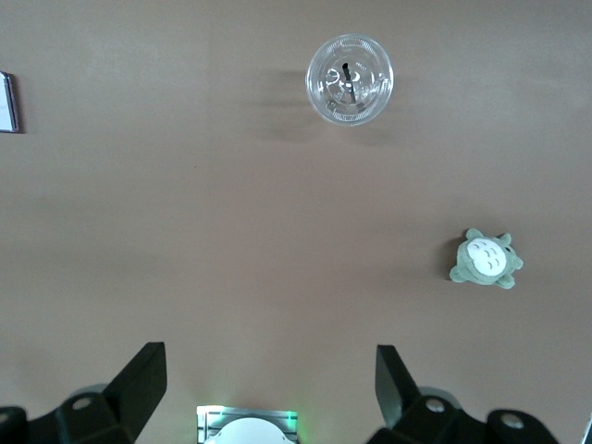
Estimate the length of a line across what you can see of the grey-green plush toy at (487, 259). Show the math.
True size ~ 7.2 cm
Edge pixels: (484, 284), (491, 238)
Size in pixels = sqrt((491 - 484)**2 + (284 - 238)**2) = 47 px
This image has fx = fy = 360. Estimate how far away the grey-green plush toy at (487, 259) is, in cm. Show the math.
Distance from the camera = focal length * true size / size in pixels = 360 * 7.2 / 47 = 55.1 cm
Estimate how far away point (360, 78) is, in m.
0.404
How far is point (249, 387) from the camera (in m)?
0.680
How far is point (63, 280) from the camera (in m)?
0.623
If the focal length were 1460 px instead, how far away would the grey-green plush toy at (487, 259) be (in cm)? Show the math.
Distance from the camera = focal length * true size / size in pixels = 1460 * 7.2 / 47 = 223.7 cm
